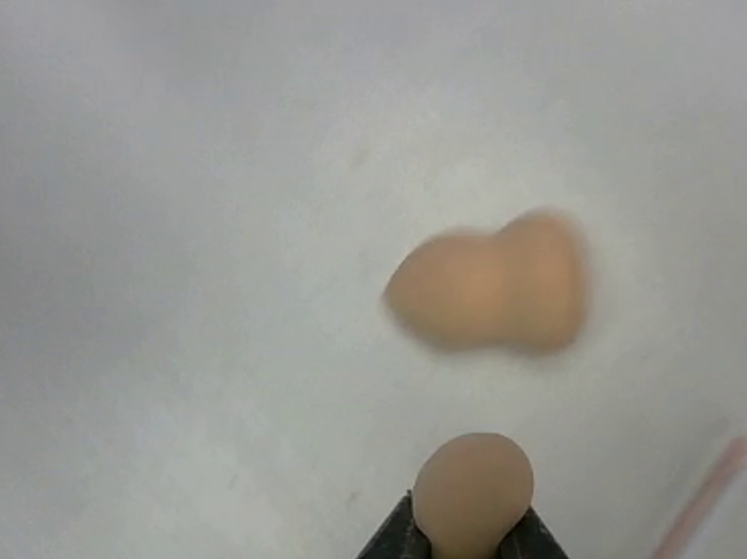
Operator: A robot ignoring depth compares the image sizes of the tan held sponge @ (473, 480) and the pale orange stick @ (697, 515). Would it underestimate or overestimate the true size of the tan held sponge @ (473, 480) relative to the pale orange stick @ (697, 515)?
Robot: overestimate
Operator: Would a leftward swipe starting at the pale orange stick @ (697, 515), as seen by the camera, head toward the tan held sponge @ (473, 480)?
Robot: yes
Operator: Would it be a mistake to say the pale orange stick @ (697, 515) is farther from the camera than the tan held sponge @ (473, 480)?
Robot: no
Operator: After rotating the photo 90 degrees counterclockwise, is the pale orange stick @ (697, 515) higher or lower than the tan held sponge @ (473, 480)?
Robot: higher
